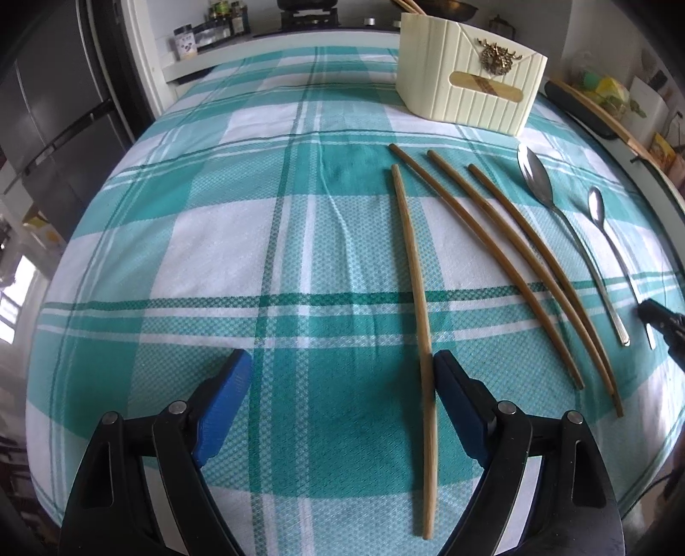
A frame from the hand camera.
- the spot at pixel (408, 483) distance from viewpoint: 8.8 cm
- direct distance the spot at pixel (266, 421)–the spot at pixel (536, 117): 55.3 cm
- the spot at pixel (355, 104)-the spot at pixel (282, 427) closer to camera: The spot at pixel (282, 427)
